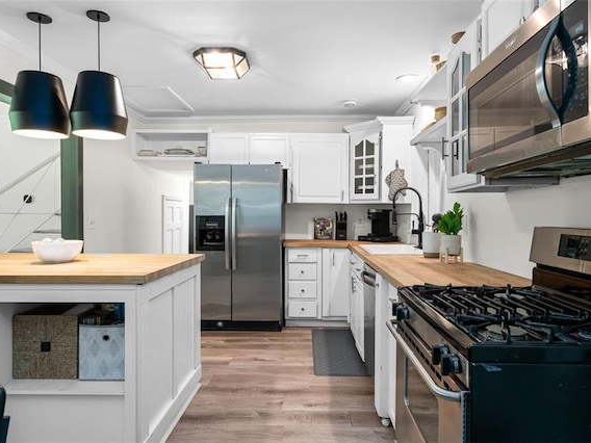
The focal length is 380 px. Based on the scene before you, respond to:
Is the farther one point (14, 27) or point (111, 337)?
point (14, 27)

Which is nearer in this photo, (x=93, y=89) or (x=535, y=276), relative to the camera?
(x=535, y=276)

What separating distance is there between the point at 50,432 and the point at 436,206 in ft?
10.4

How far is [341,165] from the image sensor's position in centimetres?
449

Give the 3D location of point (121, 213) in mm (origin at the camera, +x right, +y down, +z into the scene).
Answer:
(-1988, -89, 4325)

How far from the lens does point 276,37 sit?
8.83ft

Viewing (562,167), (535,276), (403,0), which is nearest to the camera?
(562,167)

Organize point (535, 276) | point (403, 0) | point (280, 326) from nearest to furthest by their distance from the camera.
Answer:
1. point (535, 276)
2. point (403, 0)
3. point (280, 326)

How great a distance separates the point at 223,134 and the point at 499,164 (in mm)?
3702

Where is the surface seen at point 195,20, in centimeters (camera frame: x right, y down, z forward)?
(-66, -132, 248)

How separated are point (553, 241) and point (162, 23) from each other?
2.59 metres

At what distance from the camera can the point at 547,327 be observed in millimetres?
926

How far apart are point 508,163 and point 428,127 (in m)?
1.46

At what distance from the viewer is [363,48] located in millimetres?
2838

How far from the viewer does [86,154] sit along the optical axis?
12.1 ft

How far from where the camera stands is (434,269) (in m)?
2.12

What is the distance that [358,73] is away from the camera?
3.33 meters

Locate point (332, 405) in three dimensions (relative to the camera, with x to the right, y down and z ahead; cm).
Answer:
(24, 118, 241)

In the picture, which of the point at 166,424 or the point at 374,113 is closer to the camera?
the point at 166,424

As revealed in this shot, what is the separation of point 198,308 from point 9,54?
2368 millimetres

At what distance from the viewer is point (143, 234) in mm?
4876

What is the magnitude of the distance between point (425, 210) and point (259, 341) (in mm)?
2160

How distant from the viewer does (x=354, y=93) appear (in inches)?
152
